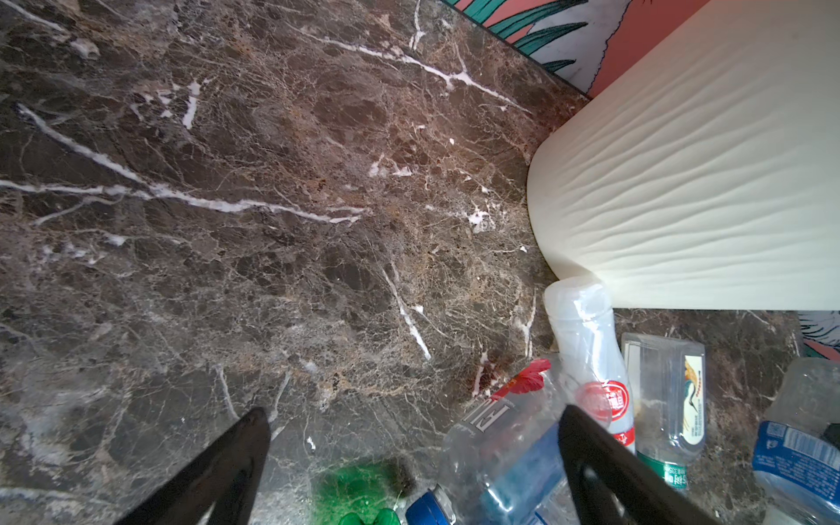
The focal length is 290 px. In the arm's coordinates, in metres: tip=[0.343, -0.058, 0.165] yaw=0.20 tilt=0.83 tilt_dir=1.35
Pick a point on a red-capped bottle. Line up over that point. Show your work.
Red-capped bottle: at (591, 355)
Going straight down, the gripper lands at: (334, 375)
Error right in the picture ≈ 0.218 m
Error up in the picture ≈ 0.011 m
Picture right, in the arm's axes = (cos(yaw), sin(yaw)) = (cos(0.20), sin(0.20)) = (0.980, 0.199)
Picture up, in the arm's axes = (-sin(yaw), cos(yaw)) = (-0.199, 0.980)
Move = error right × picture right + error up × picture up = 0.218 × (0.980, 0.199) + 0.011 × (-0.199, 0.980) = (0.211, 0.054) m
Goal = tip + move = (0.343, -0.058) + (0.211, 0.054) = (0.554, -0.004) m
Distance to move = √(0.211² + 0.054²) = 0.218 m
Lined up before moving (within 0.02 m)? 0.218 ≥ 0.02, so no
